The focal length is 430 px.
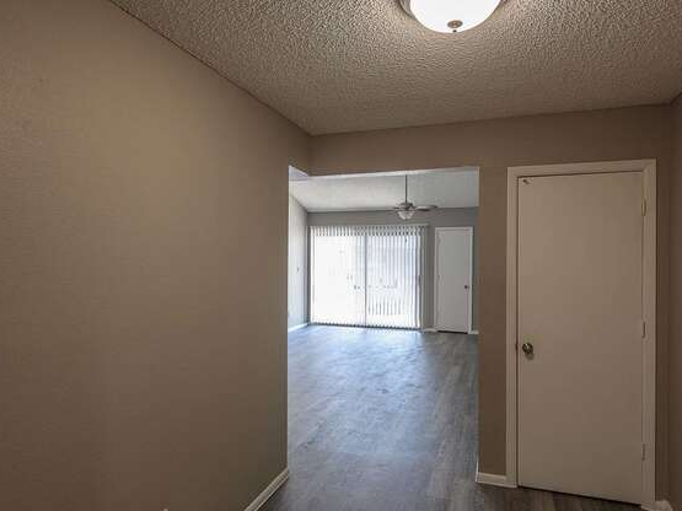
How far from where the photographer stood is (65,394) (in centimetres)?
144

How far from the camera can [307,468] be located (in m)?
3.00

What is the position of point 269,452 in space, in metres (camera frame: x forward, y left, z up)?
(2.69, 0.44, -1.23)

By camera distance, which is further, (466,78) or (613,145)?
(613,145)

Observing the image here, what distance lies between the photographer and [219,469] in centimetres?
221

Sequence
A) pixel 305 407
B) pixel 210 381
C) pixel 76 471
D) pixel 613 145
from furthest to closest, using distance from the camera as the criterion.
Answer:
pixel 305 407, pixel 613 145, pixel 210 381, pixel 76 471

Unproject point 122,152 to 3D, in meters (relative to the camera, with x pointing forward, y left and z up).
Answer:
(1.65, 0.82, 0.39)

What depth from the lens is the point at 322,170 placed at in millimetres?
3203

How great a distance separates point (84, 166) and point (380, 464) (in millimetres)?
2624

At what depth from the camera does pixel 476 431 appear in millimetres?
3574

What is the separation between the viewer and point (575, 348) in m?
2.65

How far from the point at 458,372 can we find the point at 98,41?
5.03 meters

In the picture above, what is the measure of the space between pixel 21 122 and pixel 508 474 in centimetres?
311

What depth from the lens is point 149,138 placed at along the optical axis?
177 cm

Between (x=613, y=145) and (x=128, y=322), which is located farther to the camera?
(x=613, y=145)

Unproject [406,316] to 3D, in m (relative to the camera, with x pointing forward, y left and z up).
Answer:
(8.40, -1.29, -1.20)

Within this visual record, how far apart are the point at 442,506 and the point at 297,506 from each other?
86 cm

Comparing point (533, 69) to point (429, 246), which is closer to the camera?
point (533, 69)

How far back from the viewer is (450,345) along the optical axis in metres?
6.95

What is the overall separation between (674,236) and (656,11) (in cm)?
139

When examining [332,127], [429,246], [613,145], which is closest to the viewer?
[613,145]

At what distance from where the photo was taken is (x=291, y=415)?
4.00 m

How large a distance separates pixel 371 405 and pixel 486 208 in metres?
2.37
